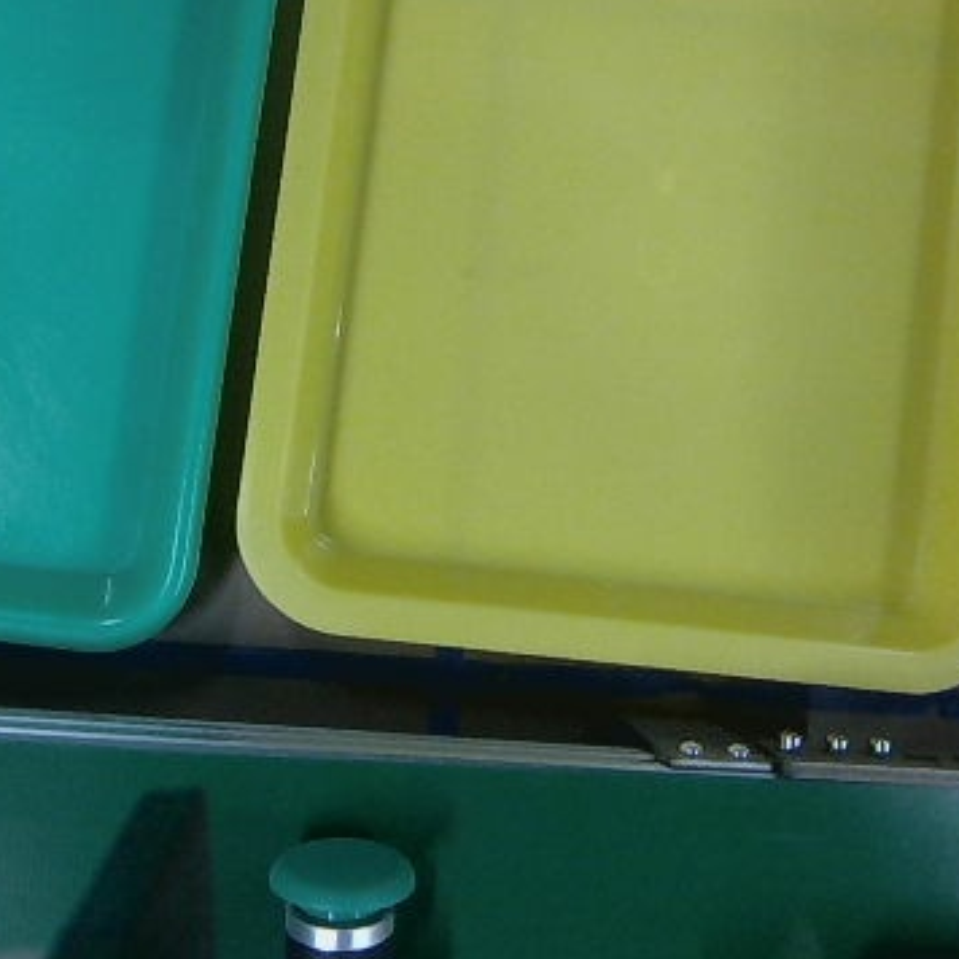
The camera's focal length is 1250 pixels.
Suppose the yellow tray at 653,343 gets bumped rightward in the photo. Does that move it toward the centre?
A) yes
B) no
B
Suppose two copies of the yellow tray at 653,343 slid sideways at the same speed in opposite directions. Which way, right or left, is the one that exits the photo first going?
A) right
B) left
A
